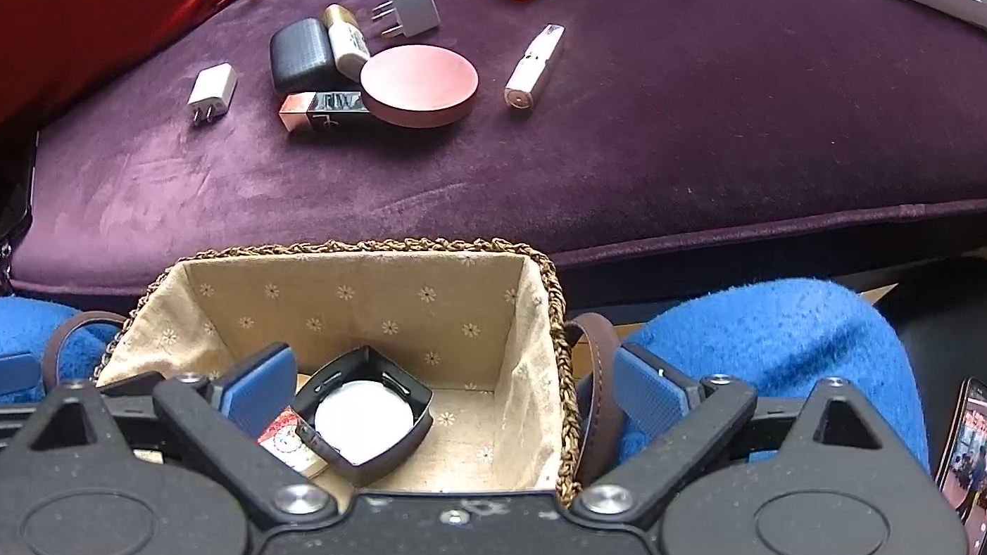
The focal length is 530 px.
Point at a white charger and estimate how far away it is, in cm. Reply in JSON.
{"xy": [212, 95], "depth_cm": 36.3}
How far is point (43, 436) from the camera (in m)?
0.06
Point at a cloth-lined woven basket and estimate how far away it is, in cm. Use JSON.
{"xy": [373, 304], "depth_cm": 28.9}
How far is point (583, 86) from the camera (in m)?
0.32
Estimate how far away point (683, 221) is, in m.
0.27
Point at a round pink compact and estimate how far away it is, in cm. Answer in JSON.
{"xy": [420, 84], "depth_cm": 31.3}
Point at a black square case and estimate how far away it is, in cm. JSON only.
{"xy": [366, 417], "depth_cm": 28.0}
